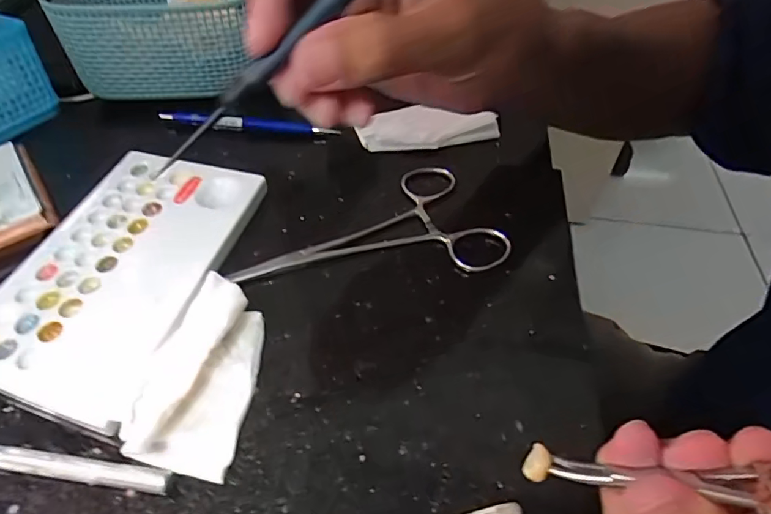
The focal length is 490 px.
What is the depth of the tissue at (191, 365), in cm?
20.5
